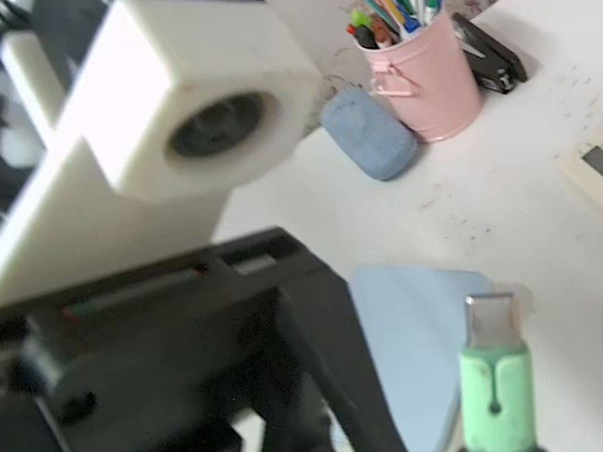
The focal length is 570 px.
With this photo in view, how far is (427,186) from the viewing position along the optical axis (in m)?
0.542

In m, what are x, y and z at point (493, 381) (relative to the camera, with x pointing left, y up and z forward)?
(-0.029, -0.022, 0.085)

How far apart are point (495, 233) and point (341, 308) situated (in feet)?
1.090

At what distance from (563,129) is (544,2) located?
0.745 ft

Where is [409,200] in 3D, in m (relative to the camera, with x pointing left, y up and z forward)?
(-0.103, 0.022, 0.543)

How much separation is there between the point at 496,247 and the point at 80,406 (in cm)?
36.9

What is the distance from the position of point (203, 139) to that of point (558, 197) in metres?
0.401

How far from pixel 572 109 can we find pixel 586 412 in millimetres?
281

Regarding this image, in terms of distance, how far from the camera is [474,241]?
0.470 metres

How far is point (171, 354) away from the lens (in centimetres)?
14.7

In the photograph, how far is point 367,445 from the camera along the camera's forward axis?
148 mm

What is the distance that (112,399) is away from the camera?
14.2 centimetres

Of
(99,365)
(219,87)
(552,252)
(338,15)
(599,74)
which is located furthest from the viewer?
(338,15)

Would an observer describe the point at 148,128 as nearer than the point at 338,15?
Yes

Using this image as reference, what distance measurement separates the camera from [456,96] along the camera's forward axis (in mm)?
539

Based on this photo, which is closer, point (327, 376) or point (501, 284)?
point (327, 376)

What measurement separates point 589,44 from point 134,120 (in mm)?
566

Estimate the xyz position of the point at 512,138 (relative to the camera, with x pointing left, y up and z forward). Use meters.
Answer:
(-0.202, 0.078, 0.518)

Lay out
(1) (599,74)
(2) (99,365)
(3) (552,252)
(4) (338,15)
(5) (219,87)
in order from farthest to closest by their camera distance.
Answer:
(4) (338,15), (1) (599,74), (3) (552,252), (2) (99,365), (5) (219,87)

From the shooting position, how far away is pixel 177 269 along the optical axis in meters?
0.161

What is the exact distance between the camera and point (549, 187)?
45.5 cm

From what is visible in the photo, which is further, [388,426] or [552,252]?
[552,252]

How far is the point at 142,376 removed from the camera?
0.144 meters
